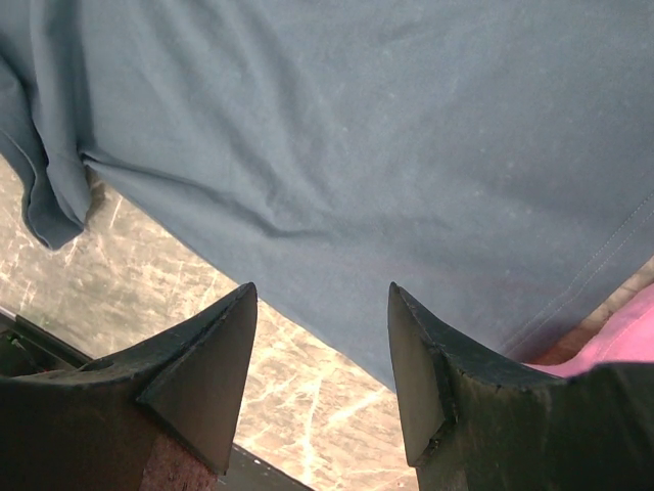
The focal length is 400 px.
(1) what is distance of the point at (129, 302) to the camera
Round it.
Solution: Approximately 38cm.
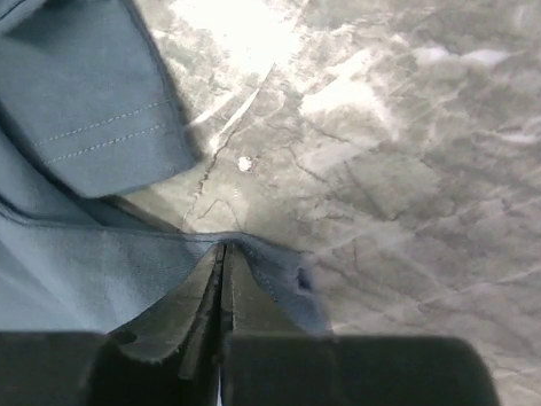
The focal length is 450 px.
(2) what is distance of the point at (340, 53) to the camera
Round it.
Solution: Approximately 11cm.
